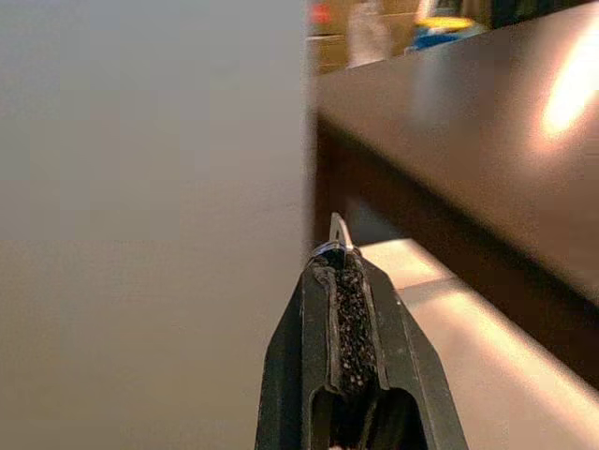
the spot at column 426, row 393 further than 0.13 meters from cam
No.

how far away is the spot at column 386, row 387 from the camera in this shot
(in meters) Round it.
It's about 0.07 meters away.

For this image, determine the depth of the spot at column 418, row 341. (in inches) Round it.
Maybe 3 inches.

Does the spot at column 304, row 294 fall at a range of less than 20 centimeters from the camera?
Yes.

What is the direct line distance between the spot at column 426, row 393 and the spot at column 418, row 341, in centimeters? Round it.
~1 centimeter

